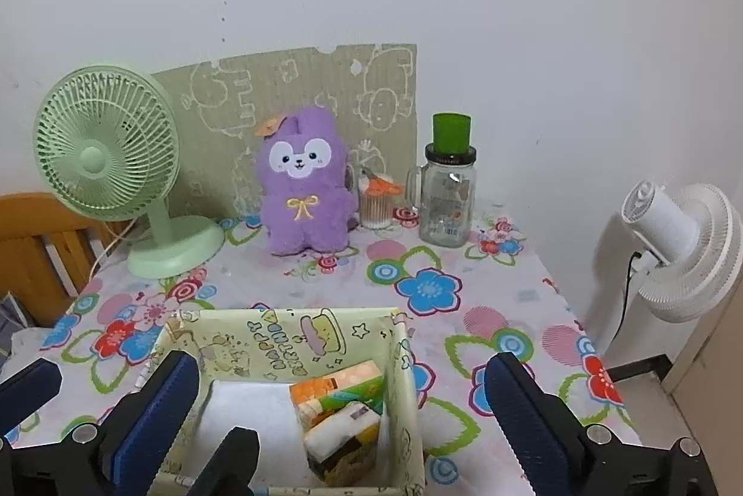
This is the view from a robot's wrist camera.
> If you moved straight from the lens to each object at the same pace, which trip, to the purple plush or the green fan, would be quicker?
the green fan
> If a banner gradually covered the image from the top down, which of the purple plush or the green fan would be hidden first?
the green fan
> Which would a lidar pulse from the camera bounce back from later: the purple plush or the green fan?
the purple plush
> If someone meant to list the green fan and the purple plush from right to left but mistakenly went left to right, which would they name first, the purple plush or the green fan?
the green fan
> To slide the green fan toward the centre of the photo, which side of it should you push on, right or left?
left
